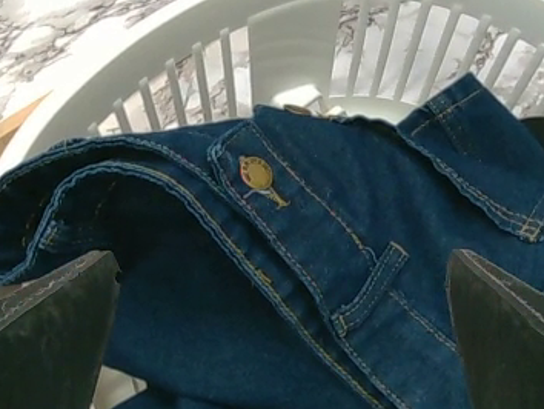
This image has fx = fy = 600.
**Question:** How much distance separates the camera from the denim at (283, 326)? Use a full sentence.
**Answer:** The z-distance from the camera to the denim at (283, 326) is 29.2 centimetres.

**Question:** Estimate how much forward motion is left before the fingertips draw even with the basket at (357, 28). Use a full sentence.
**Answer:** Along the tool axis, the basket at (357, 28) sits beyond the tool tip by 29.9 centimetres.

**Question:** From the wrist camera, does the basket at (357, 28) show up left or right of the gripper? Use a full sentence.
**Answer:** The lateral correction needed for the basket at (357, 28) is to the right.

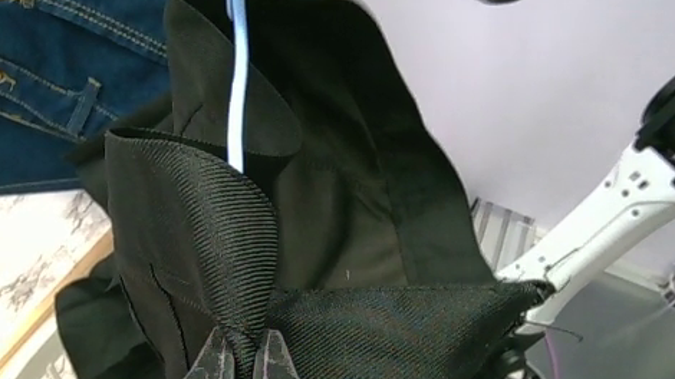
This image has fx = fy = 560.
**Question:** How much distance separates the camera from the dark blue denim garment at (12, 40)? Use a full sentence.
**Answer:** The z-distance from the camera to the dark blue denim garment at (12, 40) is 45.2 centimetres.

**Question:** From the wrist camera, does the dark blue denim garment at (12, 40) show up left or right of the gripper? Use a full sentence.
**Answer:** The lateral correction needed for the dark blue denim garment at (12, 40) is to the left.

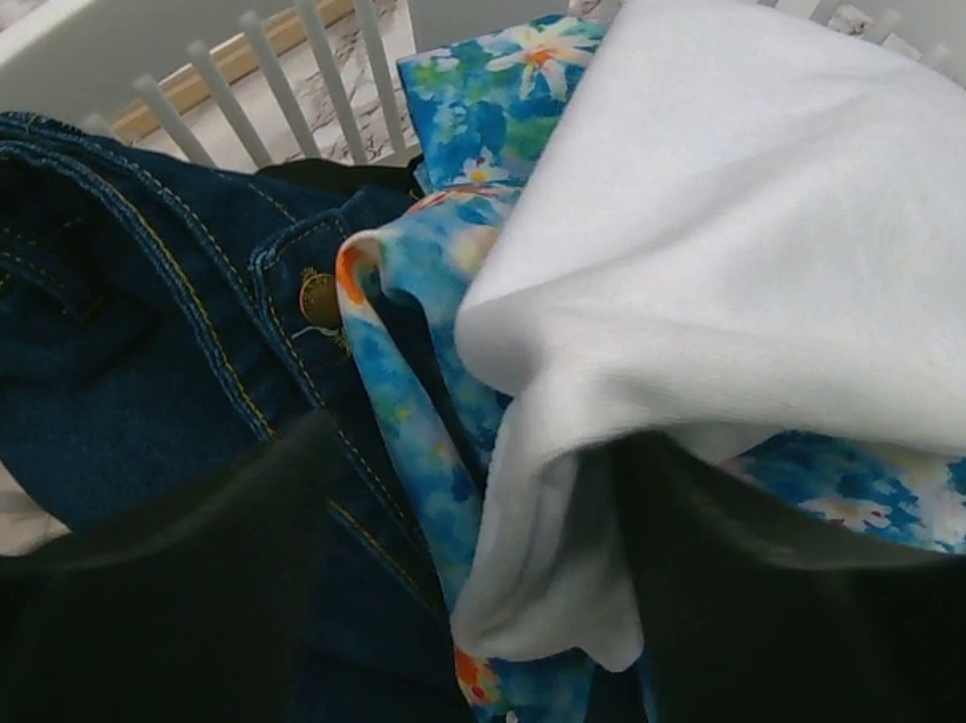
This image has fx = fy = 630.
**Question:** How much distance separates the camera from the denim at (155, 347)? Use a full sentence.
**Answer:** The z-distance from the camera to the denim at (155, 347) is 19.6 centimetres.

**Question:** From the wrist camera, does the denim at (155, 347) show up left or right of the gripper? Use a full sentence.
**Answer:** The lateral correction needed for the denim at (155, 347) is to the left.

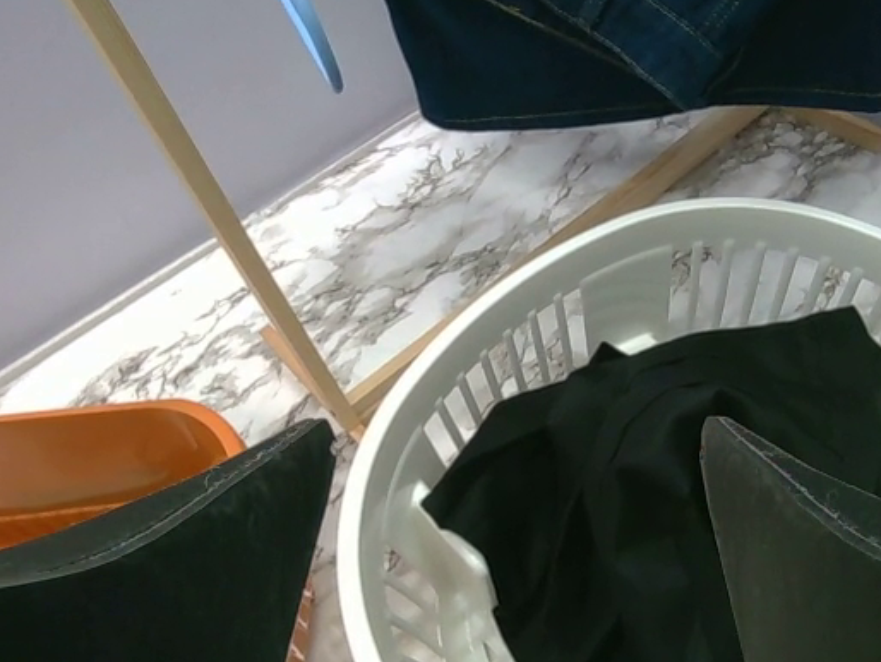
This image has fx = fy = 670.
**Question:** How much distance separates the camera from the basket at (669, 271)? Use a full sentence.
**Answer:** The z-distance from the camera to the basket at (669, 271) is 48.9 centimetres.

**Question:** From the wrist camera, does the basket at (669, 271) show up left or right of the gripper? Use a full sentence.
**Answer:** The lateral correction needed for the basket at (669, 271) is to the right.

